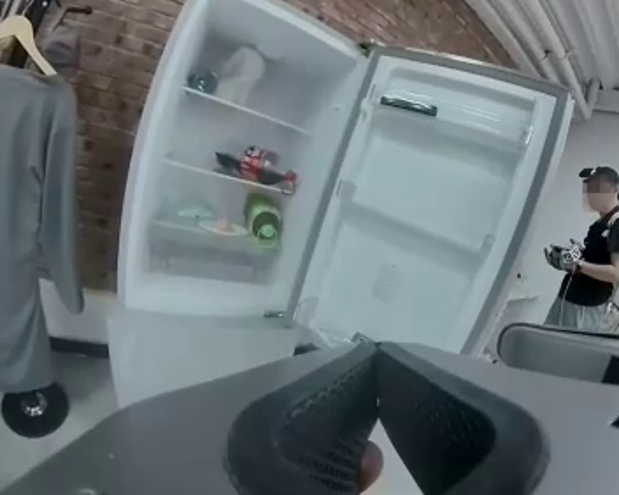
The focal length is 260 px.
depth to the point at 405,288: 22.7in
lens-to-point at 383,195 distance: 22.9in
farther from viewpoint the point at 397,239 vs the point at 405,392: The point at 397,239
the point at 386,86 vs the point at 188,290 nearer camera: The point at 386,86
